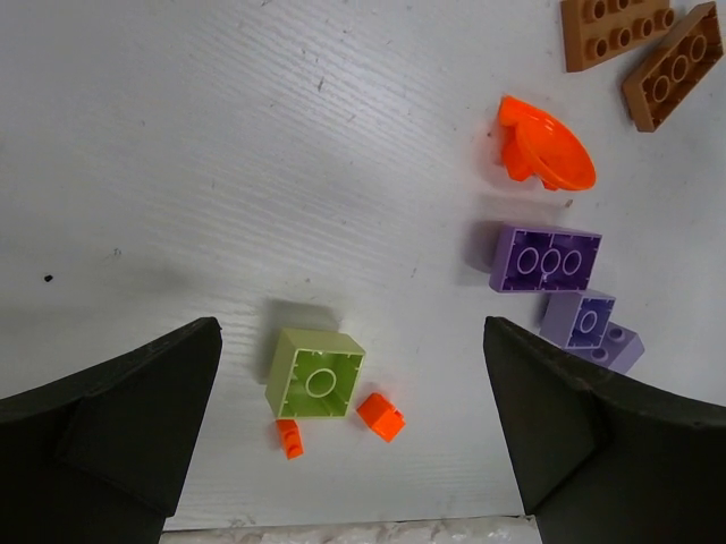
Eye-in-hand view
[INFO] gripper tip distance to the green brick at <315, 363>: 3.7 cm.
